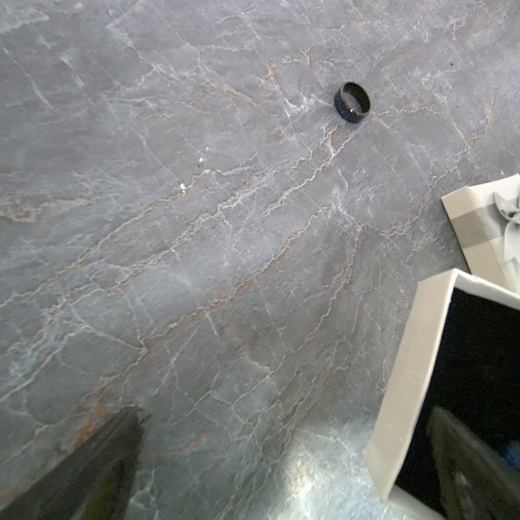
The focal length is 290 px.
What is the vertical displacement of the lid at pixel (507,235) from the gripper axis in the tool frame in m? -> A correction of 0.017 m up.
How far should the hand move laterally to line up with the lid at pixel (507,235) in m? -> About 0.142 m right, I think.
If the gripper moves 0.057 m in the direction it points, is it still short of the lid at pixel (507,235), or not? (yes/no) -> yes
